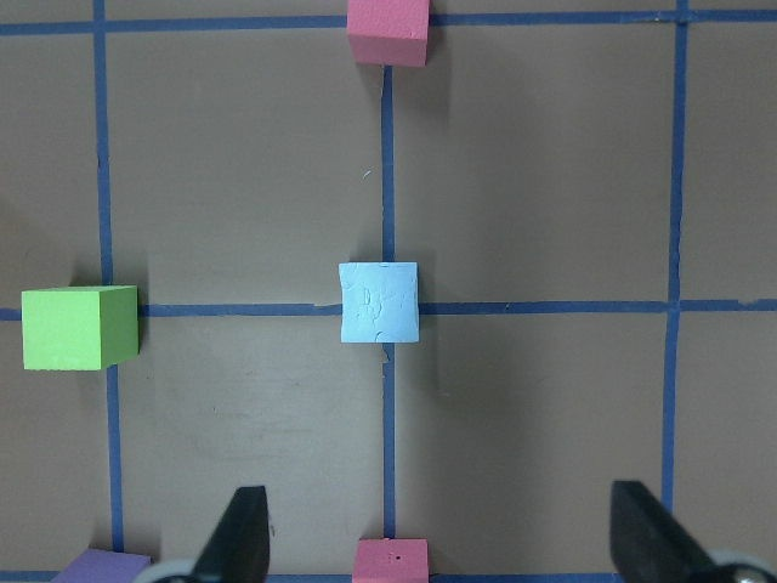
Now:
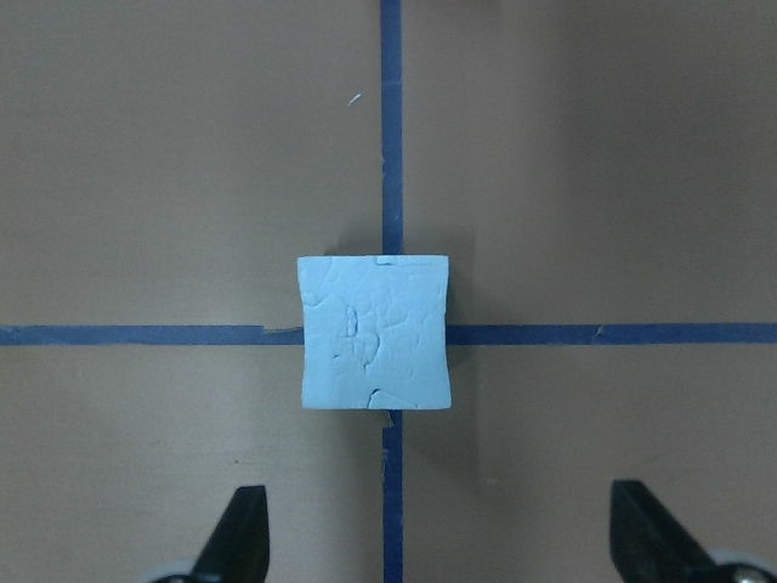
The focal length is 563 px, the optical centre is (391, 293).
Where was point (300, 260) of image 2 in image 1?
[340, 265]
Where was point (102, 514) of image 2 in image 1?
[217, 416]
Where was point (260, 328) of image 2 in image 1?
[312, 305]
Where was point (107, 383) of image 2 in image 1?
[222, 338]
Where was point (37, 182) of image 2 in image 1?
[182, 221]
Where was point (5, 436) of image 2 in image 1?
[160, 370]
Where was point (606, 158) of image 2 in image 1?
[509, 207]
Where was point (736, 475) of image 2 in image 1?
[588, 389]
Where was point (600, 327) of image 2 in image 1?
[507, 304]
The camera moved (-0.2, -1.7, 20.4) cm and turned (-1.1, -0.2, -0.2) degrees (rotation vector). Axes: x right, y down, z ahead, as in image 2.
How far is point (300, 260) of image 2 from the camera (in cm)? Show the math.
Same point in image 1: (340, 265)
Lens distortion: small
With the camera's turn undone = (340, 265) rotated by (1.1, 0.2, 0.2) degrees = (342, 254)
Shift in x = 342 - 300 = 42 px
Pixels from centre = 342 - 391 = -49 px
Depth = (focal length * move right - pixels from centre * move ahead) / shift = (563 * (-0.2) - (-49) * 20.4) / 42 = (-112.6 - (-999.6)) / 42 = 887 / 42 = 21.1 cm
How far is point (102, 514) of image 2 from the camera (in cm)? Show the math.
Same point in image 1: (217, 416)
Lens distortion: small
With the camera's turn undone = (217, 416) rotated by (1.1, 0.2, 0.2) degrees = (219, 404)
Shift in x = 219 - 102 = 117 px
Pixels from centre = 219 - 391 = -172 px
Depth = (focal length * move right - pixels from centre * move ahead) / shift = (563 * (-0.2) - (-172) * 20.4) / 117 = (-112.6 - (-3508.8)) / 117 = 3396.2 / 117 = 29.0 cm
